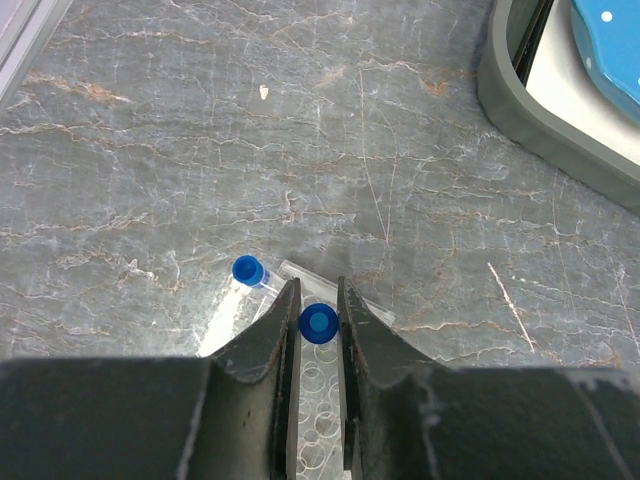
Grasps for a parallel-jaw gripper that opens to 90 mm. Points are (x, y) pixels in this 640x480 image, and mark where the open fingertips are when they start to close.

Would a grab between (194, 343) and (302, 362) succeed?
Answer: No

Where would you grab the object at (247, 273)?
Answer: [[242, 303], [263, 240]]

